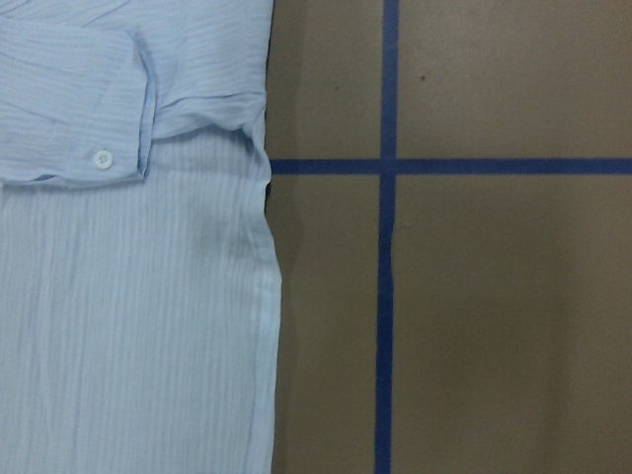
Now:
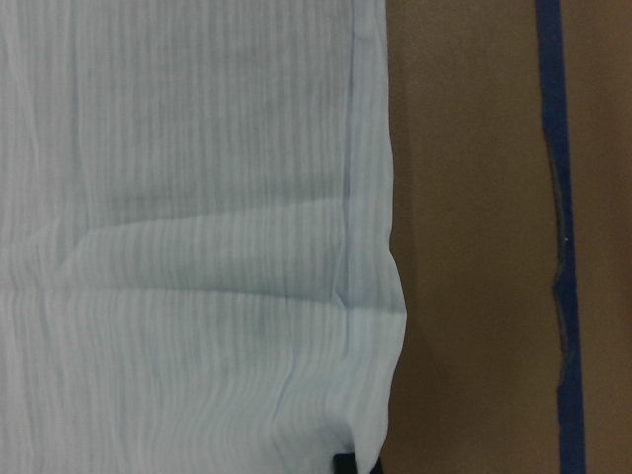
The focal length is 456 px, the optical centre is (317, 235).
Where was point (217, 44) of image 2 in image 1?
[166, 397]
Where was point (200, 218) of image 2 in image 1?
out of view
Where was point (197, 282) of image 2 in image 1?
out of view
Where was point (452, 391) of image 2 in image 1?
out of view
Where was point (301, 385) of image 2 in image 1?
out of view
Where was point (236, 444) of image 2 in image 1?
out of view
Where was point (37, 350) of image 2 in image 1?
out of view
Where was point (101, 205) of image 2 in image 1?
out of view
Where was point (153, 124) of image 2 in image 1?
[121, 440]
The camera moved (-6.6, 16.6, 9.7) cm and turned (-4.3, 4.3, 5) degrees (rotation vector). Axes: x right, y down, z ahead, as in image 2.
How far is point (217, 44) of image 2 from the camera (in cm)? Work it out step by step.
Match in image 1: (166, 397)
Lens distortion: small
Without the rotation = (166, 397) rotated by (4.3, -4.3, -5) degrees = (145, 377)
Shift in y = 377 - 44 = 333 px
Pixels from centre = 377 - 235 = 142 px
Depth = (focal length · move down - pixels from centre · move ahead) / shift = (456 · 16.6 - 142 · 9.7) / 333 = (7569.6 - 1377.4) / 333 = 6192.2 / 333 = 18.6 cm
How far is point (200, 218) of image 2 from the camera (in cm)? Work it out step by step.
Match in image 1: out of view, so can't triangulate
Depth by eye ≈ 19.0 cm
